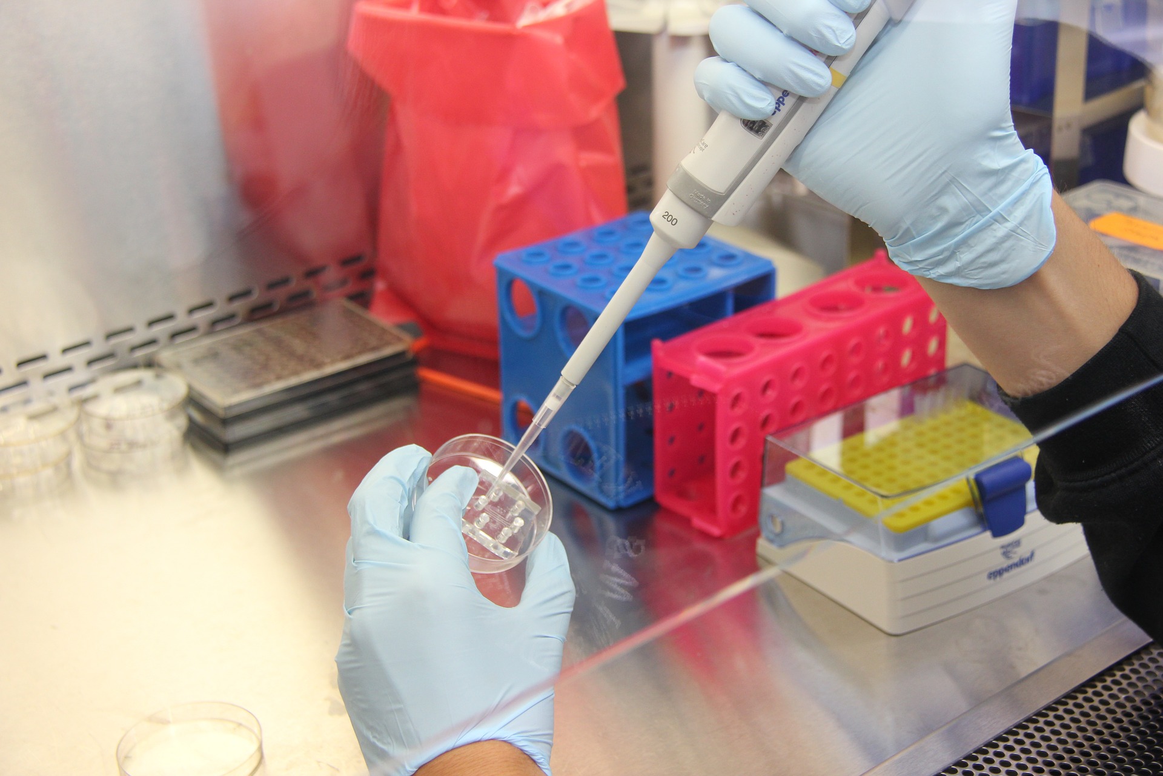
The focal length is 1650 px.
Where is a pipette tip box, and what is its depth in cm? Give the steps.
Position in the image: (911, 502)
Opposite edges: (762, 502), (1078, 528)
Apparent size = sqrt((1078 - 762)**2 + (528 - 502)**2) = 317 px
Real size ~ 14.5 cm
Depth = focal length * real size / apparent size = 1650 * 14.5 / 317 = 75.5 cm
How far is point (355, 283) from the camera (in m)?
0.919
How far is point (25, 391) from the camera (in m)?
0.824
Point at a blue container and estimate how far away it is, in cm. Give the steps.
Position in the image: (622, 369)
Opposite edges: (538, 464), (704, 239)
Apparent size = sqrt((704 - 538)**2 + (464 - 239)**2) = 280 px
Real size ~ 13.2 cm
Depth = focal length * real size / apparent size = 1650 * 13.2 / 280 = 77.8 cm
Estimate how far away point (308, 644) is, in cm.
68.7
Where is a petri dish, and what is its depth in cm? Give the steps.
Position in the image: (504, 513)
Opposite edges: (470, 434), (520, 561)
Apparent size = sqrt((520 - 470)**2 + (561 - 434)**2) = 136 px
Real size ~ 5.4 cm
Depth = focal length * real size / apparent size = 1650 * 5.4 / 136 = 65.5 cm
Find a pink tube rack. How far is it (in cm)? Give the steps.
Position in the image: (781, 382)
Opposite edges: (655, 473), (917, 284)
Apparent size = sqrt((917 - 655)**2 + (473 - 284)**2) = 323 px
Real size ~ 15.4 cm
Depth = focal length * real size / apparent size = 1650 * 15.4 / 323 = 78.7 cm
